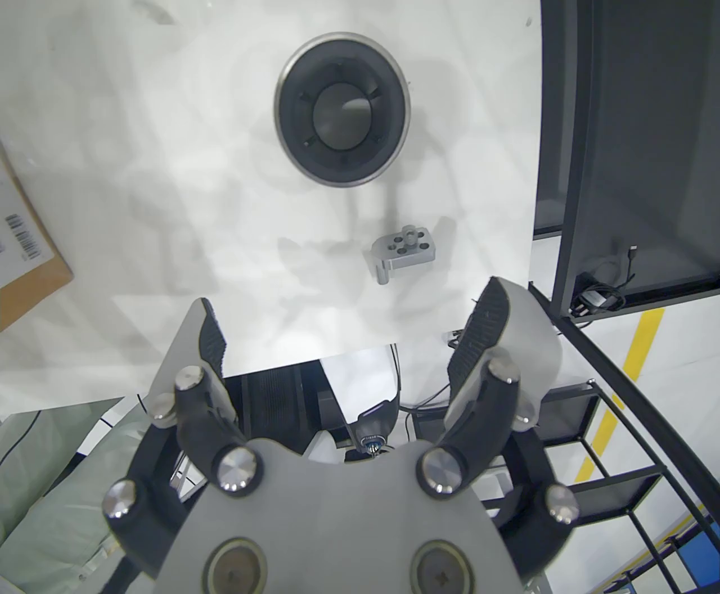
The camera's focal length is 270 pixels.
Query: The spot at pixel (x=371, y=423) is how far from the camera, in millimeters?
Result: 674 mm
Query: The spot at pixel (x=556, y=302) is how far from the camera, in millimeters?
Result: 448 mm
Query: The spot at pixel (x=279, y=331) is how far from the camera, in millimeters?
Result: 246 mm
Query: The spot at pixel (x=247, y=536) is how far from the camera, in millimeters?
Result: 47 mm
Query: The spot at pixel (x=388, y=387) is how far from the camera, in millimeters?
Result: 649 mm
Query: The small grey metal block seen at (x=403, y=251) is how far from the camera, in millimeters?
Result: 182 mm
